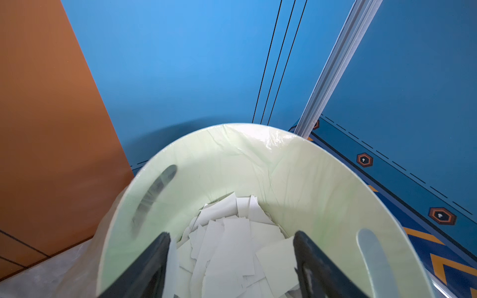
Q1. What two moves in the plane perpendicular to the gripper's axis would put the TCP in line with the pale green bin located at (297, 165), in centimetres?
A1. right by 9.9 cm, down by 5.4 cm

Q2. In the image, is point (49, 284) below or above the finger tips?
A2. below

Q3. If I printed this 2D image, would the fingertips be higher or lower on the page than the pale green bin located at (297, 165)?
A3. lower

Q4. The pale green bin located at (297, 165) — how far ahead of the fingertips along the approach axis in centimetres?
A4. 15.6 cm

